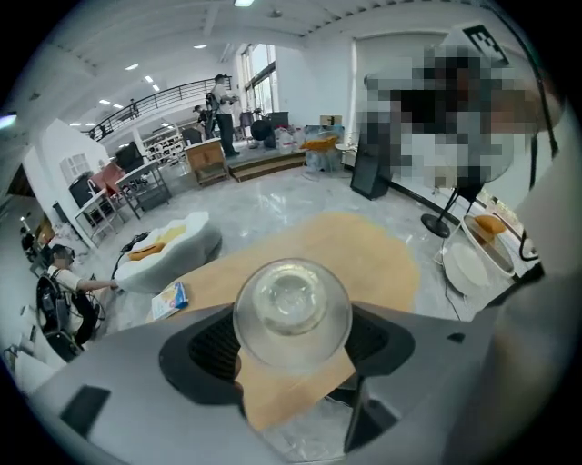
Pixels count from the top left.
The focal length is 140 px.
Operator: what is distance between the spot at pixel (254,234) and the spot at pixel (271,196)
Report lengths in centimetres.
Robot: Roughly 76.0cm in a straight line.
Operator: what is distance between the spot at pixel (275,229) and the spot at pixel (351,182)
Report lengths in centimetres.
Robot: Roughly 137.2cm in a straight line.
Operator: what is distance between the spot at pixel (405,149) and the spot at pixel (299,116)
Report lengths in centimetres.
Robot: Roughly 280.3cm in a straight line.
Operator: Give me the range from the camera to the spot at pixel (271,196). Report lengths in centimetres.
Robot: Close to 184.0cm.
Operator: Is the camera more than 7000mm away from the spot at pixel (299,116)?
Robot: No.
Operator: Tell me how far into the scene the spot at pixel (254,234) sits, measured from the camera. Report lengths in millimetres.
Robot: Somewhere near 1295mm.
